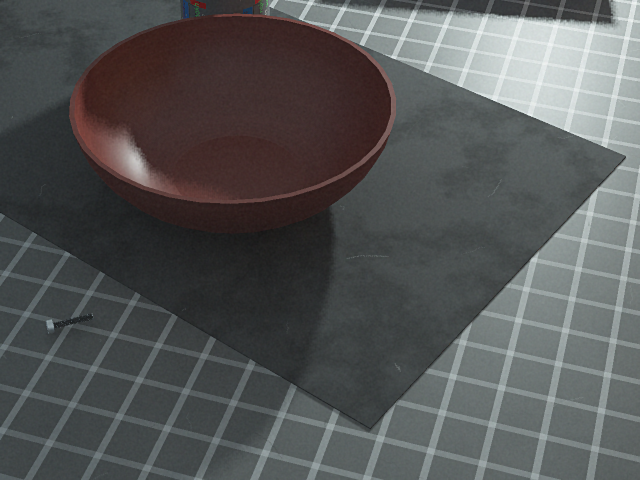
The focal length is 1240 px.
Prompt: What depth would a depth sensor at the camera report for the bolt seen at <67, 322>?
1: 668mm 2: 1443mm
Response: 1: 668mm

Prompt: Which of the two, pixel <288, 9> or pixel <166, 205>, is further from the camera?
1: pixel <288, 9> 2: pixel <166, 205>
Response: 1: pixel <288, 9>

Prompt: How far is the bowl seen at <233, 120> from where the picture was taken?
1: 1222mm 2: 804mm
Response: 2: 804mm

Prompt: Please determine how far apart pixel <416, 149> and the bolt seen at <67, 322> are.
1: 165mm 2: 629mm 3: 402mm 4: 257mm
Response: 4: 257mm

Prompt: I'd like to know the distance between pixel <166, 205> and the bowl seen at <233, 120>.
1: 75mm 2: 150mm
Response: 2: 150mm

